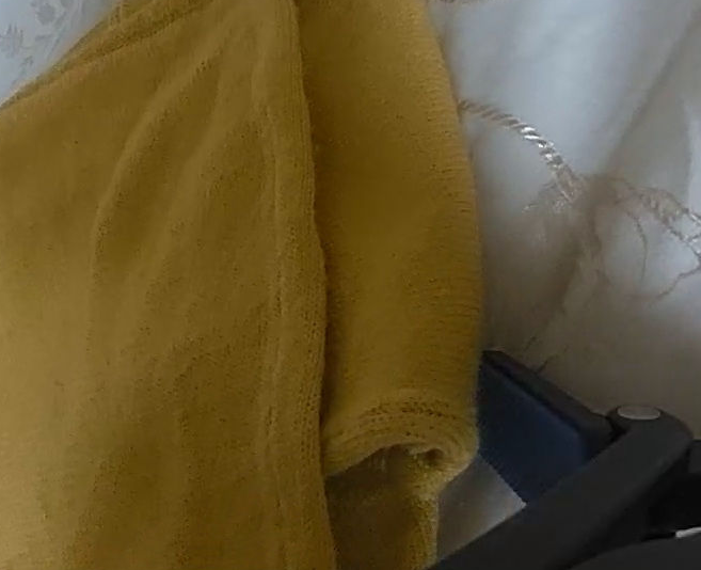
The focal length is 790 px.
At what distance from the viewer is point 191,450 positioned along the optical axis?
0.143m

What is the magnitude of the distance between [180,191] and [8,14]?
19.5 centimetres

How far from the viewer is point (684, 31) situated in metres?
0.134

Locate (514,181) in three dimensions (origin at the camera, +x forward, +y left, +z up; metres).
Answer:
(0.147, -0.031, 0.019)

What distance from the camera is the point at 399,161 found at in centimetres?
15.2

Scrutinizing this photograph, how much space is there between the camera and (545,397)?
11.0 cm

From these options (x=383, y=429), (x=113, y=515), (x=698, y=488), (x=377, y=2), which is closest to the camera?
(x=698, y=488)

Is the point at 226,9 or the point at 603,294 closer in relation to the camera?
the point at 603,294

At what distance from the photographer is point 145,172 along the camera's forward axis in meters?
0.186

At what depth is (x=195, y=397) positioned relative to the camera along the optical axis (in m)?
0.147

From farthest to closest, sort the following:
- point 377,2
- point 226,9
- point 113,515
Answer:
point 226,9 → point 377,2 → point 113,515

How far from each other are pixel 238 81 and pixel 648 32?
90mm

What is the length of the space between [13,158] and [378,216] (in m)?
0.132

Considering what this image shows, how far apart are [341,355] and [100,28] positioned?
17.1 centimetres

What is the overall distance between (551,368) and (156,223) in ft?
0.314

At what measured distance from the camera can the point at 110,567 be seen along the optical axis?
0.140 meters

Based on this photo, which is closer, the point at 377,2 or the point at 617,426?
the point at 617,426

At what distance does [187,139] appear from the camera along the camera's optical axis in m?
0.183

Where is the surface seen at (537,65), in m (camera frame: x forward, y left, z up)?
(0.152, -0.038, 0.042)

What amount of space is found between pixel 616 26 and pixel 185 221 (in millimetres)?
99

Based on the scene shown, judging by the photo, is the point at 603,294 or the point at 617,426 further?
the point at 603,294

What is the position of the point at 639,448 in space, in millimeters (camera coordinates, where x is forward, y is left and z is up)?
(88, -34, -20)

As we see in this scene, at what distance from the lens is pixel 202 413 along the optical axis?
145 mm
